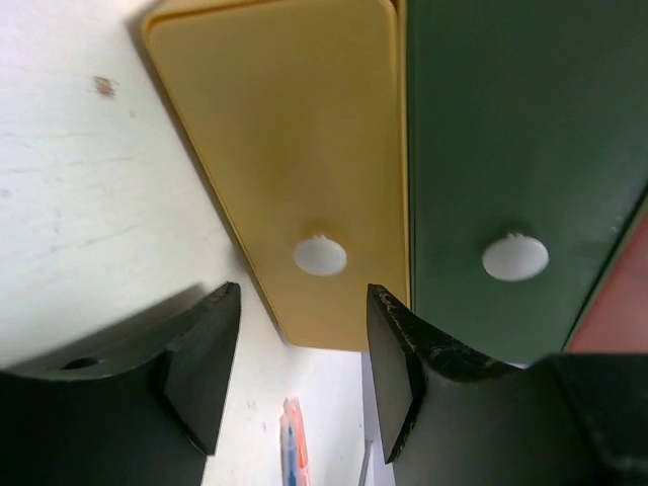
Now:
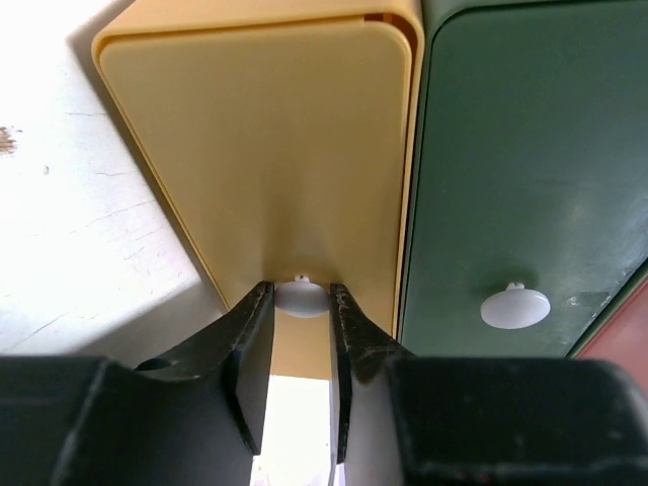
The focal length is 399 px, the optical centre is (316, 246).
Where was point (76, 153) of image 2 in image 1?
[151, 105]
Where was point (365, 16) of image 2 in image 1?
out of view
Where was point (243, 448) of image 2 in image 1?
on the gripper
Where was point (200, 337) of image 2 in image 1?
on the gripper
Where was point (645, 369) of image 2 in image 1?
out of view
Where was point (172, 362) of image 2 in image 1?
on the gripper
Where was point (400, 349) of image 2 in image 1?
on the gripper
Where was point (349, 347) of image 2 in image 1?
on the gripper
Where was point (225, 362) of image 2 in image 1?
on the gripper
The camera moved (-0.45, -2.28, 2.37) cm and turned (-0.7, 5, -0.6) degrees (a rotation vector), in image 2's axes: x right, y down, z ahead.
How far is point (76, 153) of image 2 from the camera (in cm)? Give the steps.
In image 1: (151, 105)
Lens distortion: small
Without the rotation = (151, 105) rotated by (0.7, -5, 0.6) degrees = (109, 92)
Parallax in y = 92 - 153 = -61 px
Pixels from centre = 92 - 246 = -154 px
Depth = (focal length · move down - pixels from centre · move ahead) / parallax = (399 · (-2.28) - (-154) · 2.37) / (-61) = (-909.72 - (-364.98)) / (-61) = -544.74 / (-61) = 8.9 cm
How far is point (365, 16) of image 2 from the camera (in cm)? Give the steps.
In image 1: out of view, so can't triangulate
Estimated depth ≈ 7.6 cm
